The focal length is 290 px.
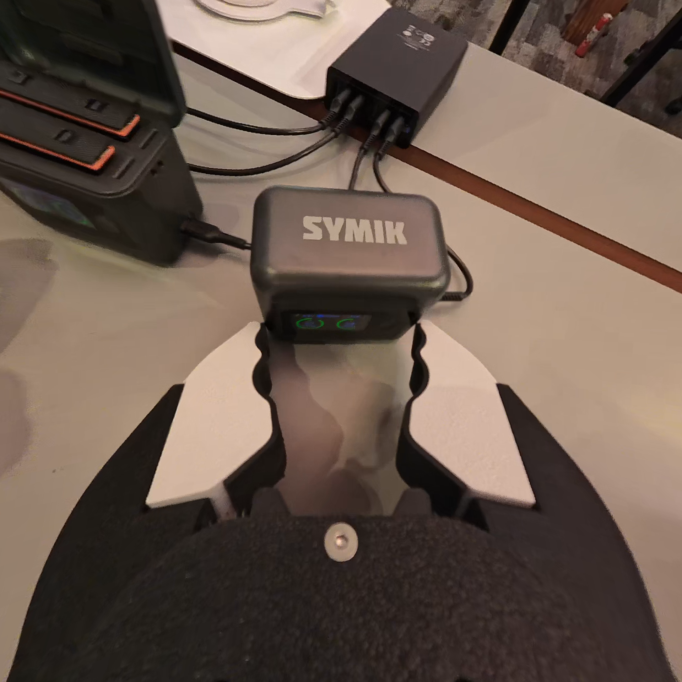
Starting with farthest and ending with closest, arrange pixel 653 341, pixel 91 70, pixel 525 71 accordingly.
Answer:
1. pixel 525 71
2. pixel 653 341
3. pixel 91 70

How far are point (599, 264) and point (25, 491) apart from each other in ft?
1.103

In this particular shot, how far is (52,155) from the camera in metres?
0.107

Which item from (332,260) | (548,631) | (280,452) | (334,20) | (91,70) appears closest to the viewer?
(548,631)

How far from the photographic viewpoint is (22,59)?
0.410ft

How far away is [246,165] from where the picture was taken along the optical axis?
0.605ft

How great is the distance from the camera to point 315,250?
9.9 cm

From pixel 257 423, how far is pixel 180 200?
12.6cm

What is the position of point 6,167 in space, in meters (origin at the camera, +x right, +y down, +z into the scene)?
(-0.127, -0.066, 0.108)

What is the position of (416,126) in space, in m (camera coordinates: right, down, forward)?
(0.050, -0.143, 0.191)

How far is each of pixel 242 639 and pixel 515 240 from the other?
0.758 ft

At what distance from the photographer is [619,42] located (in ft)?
5.571

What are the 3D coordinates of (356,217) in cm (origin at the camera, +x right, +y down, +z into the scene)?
(0.6, -4.6, 10.6)

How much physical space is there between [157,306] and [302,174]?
0.401ft

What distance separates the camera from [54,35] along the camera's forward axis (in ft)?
0.377

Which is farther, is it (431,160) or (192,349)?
(431,160)

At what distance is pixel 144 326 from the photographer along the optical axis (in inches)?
5.64

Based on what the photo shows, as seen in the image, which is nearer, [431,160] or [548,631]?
[548,631]

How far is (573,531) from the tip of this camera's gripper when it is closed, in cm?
10.9

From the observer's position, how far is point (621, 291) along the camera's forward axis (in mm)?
191

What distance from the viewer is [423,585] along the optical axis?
44 mm

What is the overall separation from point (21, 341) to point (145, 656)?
0.161 m

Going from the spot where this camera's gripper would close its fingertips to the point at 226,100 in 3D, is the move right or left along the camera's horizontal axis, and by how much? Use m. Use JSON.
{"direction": "left", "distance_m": 0.080}

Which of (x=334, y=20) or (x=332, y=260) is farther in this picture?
(x=334, y=20)

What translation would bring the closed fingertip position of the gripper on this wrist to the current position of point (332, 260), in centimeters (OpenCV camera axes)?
(-0.3, -1.9, -4.5)

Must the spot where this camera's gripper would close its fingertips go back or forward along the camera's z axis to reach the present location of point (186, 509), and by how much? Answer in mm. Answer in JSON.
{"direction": "back", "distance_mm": 86}

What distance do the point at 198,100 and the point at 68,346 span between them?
18.1 cm
